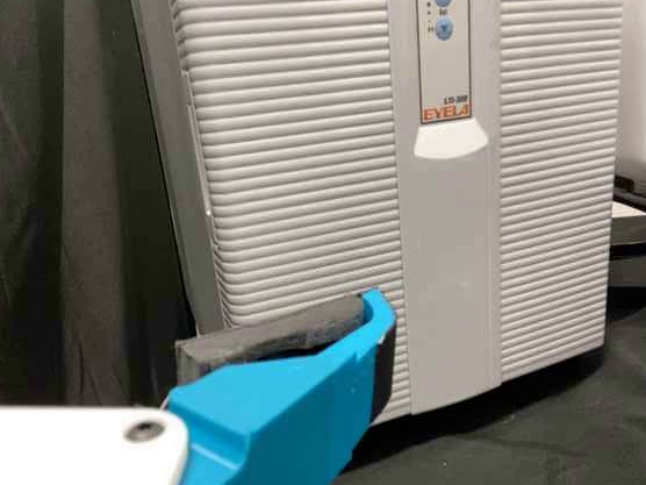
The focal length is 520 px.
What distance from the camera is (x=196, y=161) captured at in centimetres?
32.3

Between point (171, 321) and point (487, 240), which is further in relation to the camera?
point (171, 321)

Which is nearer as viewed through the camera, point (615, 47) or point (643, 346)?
point (615, 47)

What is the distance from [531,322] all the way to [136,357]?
583mm

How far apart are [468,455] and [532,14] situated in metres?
0.319

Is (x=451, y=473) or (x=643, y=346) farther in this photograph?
(x=643, y=346)

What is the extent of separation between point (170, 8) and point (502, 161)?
0.241m

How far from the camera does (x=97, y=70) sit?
70.1 centimetres

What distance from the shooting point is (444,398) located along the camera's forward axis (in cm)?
40.3

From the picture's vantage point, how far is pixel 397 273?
0.364 metres

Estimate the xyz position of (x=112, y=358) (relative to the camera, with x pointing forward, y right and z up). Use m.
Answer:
(0.765, -0.312, -0.172)

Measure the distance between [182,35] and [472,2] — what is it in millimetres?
187

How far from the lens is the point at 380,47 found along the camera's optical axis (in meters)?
0.325

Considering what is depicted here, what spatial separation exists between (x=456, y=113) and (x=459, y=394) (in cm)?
21.0

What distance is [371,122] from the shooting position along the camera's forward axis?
1.091 feet

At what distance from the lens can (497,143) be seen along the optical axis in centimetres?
37.2

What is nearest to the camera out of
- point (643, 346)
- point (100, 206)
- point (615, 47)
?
point (615, 47)

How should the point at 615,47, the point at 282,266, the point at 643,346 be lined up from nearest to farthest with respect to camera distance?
the point at 282,266 < the point at 615,47 < the point at 643,346

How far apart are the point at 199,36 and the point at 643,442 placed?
0.416 metres

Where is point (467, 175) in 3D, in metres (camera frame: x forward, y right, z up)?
(0.368, 0.100, 0.047)

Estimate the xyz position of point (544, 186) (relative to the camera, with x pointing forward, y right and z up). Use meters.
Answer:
(0.397, 0.164, 0.041)

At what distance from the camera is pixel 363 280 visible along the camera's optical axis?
0.356m

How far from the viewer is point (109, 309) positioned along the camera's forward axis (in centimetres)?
74.9
